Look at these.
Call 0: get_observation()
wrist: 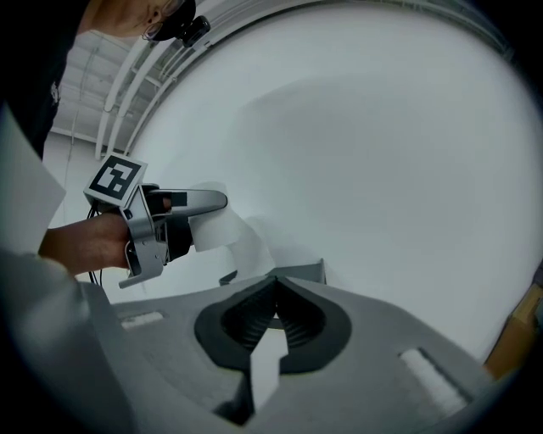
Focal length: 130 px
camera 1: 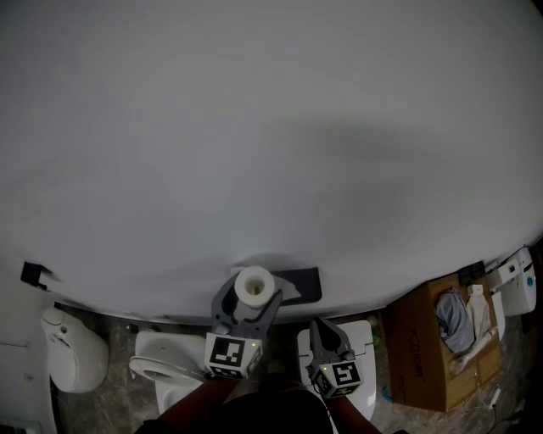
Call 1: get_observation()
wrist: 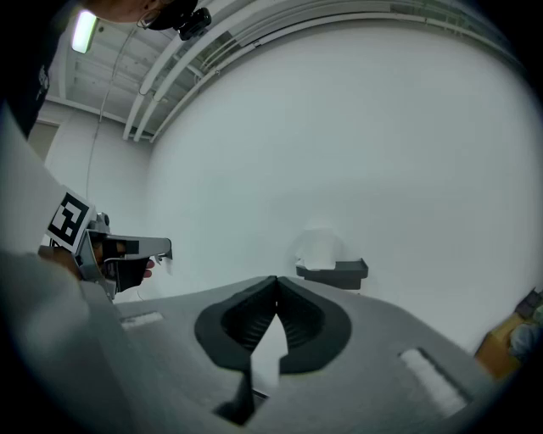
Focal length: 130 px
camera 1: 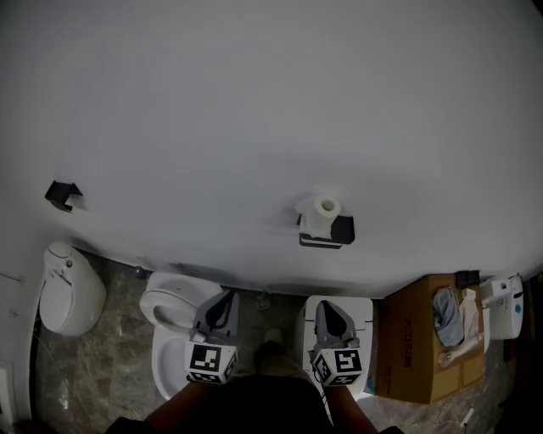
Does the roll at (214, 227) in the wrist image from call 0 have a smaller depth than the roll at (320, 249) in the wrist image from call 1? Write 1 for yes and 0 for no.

1

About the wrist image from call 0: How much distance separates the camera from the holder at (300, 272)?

0.193m

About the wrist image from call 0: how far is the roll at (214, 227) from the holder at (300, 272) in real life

0.152m

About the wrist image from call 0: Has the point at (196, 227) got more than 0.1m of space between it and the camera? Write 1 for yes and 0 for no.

1

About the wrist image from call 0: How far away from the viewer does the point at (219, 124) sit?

0.343m

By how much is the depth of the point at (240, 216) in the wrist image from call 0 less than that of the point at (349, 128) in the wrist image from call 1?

0.049m

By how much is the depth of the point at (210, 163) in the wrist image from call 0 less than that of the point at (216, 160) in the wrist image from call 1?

0.277m

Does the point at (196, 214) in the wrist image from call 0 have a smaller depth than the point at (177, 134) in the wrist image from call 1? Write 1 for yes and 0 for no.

1

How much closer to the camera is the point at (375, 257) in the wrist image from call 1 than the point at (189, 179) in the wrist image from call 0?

0.085m

